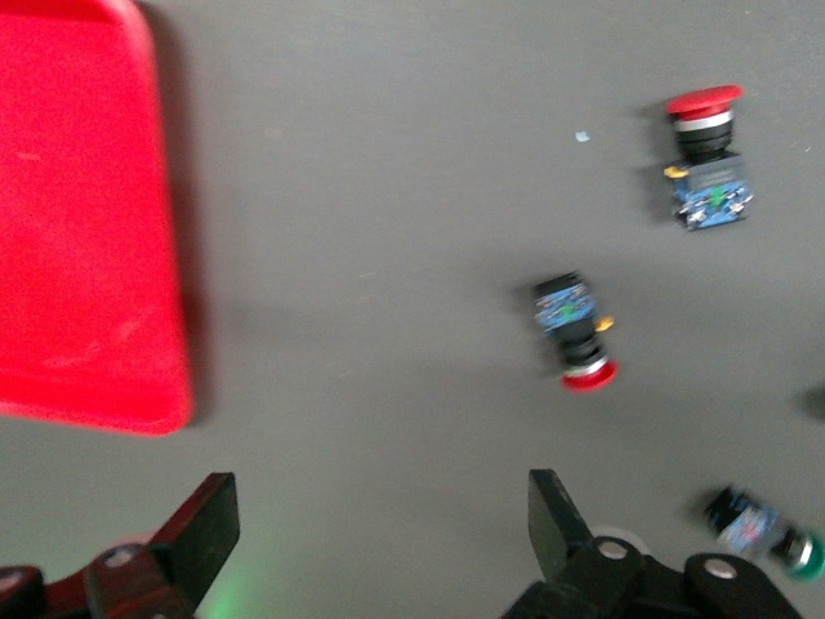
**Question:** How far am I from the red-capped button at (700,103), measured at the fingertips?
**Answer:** About 26.7 cm

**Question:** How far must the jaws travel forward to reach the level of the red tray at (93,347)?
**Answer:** About 26.7 cm

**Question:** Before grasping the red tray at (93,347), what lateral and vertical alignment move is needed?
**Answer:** Left: 27.0 cm, up: 1.1 cm

